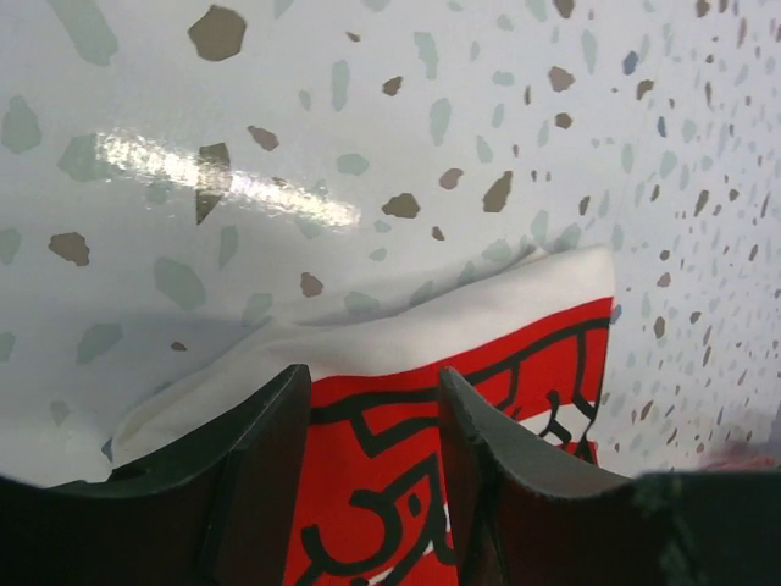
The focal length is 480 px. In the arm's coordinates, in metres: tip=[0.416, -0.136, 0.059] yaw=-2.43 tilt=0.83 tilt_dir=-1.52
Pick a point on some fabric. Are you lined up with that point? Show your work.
Fabric: at (521, 332)
Spot straight below the gripper: (323, 346)
Gap right in the image ≈ 0.096 m
Gap up in the image ≈ -0.008 m, ignoring height (the point only appears above the landing spot because of the viewpoint)
Image right, in the arm's axes = (cos(yaw), sin(yaw)) = (cos(-2.43), sin(-2.43)) = (-0.757, -0.653)
Image up, in the arm's axes = (-sin(yaw), cos(yaw)) = (0.653, -0.757)
Move = gap right * image right + gap up * image up = 0.096 * (-0.757, -0.653) + (-0.008) * (0.653, -0.757) = (-0.078, -0.057) m
New position = tip + move = (0.416, -0.136) + (-0.078, -0.057) = (0.338, -0.193) m
Length of the move = sqrt((-0.078)^2 + (-0.057)^2) = 0.097 m
Lined up (within 0.02 m)? 0.097 >= 0.02, so no
